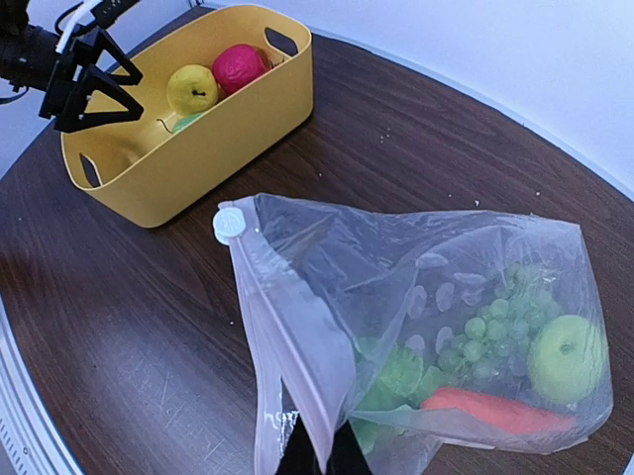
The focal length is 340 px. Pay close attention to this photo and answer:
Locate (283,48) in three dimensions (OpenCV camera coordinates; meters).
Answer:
(-0.051, -0.249, 0.400)

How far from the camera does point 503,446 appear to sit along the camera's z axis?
9.53 inches

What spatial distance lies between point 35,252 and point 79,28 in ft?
1.193

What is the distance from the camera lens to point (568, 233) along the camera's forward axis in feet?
1.043

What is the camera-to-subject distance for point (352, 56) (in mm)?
481

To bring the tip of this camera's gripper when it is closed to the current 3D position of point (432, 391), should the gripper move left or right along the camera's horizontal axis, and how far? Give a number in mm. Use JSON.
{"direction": "right", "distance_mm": 99}

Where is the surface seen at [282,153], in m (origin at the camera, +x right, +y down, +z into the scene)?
(-0.048, -0.100, 0.405)

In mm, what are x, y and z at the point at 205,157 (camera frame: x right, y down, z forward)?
(-121, -81, 331)

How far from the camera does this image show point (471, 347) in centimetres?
28.5

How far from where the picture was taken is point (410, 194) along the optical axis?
1.184ft

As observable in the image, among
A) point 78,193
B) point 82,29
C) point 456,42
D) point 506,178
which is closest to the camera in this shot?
point 82,29

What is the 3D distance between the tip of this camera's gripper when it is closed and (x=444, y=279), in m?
0.255

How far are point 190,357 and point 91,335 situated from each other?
14.6 centimetres

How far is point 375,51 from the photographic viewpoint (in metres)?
0.483

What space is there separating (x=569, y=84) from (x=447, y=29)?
183 millimetres

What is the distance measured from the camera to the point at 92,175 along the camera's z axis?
353 mm

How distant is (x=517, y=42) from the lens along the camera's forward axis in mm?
328

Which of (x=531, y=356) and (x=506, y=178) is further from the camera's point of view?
(x=506, y=178)

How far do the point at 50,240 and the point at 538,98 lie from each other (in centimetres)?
73.9

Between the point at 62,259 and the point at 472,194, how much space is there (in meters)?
0.546

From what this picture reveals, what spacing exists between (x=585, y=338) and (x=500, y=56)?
0.362 m

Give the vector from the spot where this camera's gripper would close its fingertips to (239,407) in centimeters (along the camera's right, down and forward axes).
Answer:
(-8.0, 10.8, 19.2)

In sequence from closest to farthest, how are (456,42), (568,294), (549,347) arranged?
(549,347), (568,294), (456,42)

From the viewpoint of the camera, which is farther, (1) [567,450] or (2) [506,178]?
(2) [506,178]

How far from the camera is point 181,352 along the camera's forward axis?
31.1 cm

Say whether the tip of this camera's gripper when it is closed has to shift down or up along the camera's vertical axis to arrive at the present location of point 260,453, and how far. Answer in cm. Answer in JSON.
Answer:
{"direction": "down", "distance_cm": 14.5}

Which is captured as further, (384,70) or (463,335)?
(384,70)
